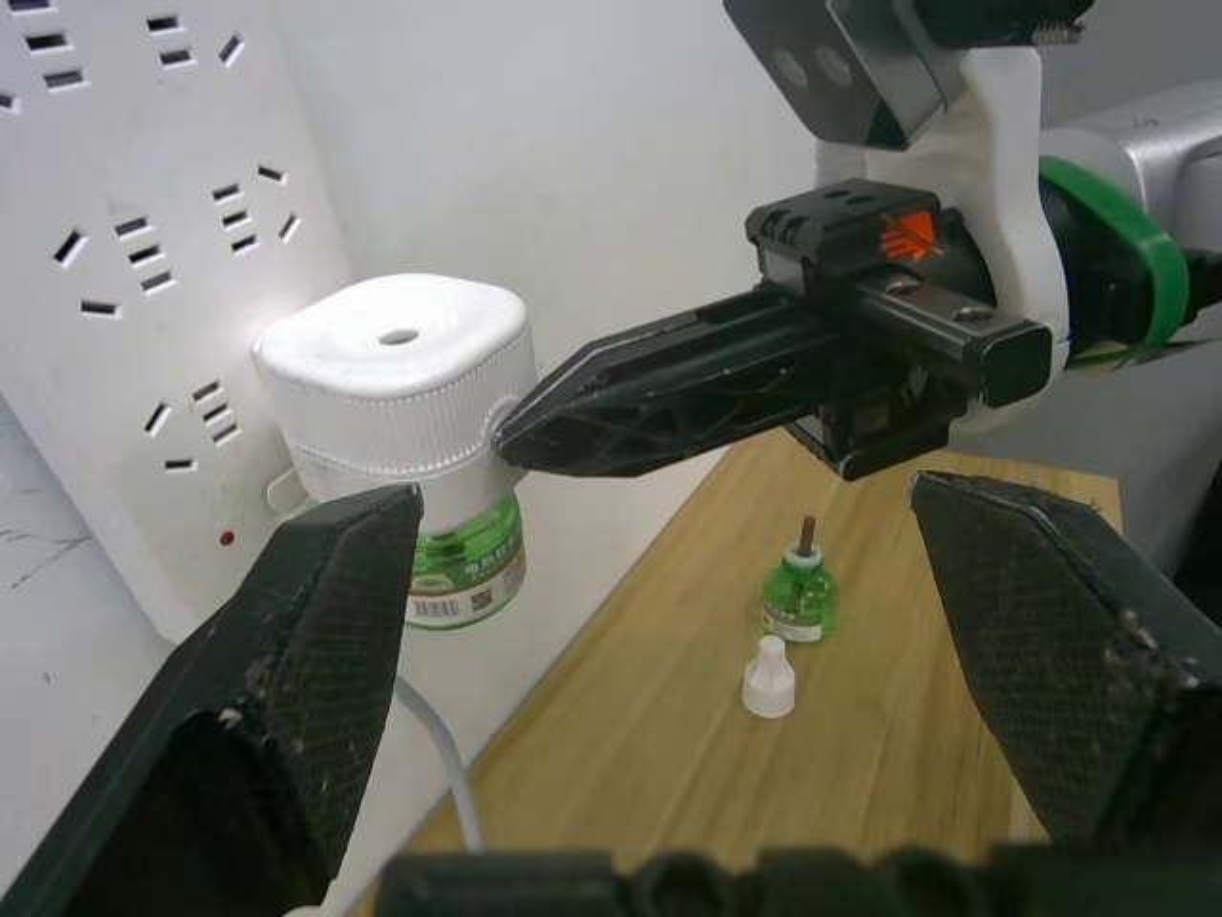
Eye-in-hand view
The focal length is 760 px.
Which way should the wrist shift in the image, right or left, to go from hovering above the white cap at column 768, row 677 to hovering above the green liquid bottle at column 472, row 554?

left

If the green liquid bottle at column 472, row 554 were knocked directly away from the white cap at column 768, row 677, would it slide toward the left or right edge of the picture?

left

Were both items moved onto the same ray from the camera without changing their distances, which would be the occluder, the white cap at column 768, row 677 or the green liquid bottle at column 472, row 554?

the green liquid bottle

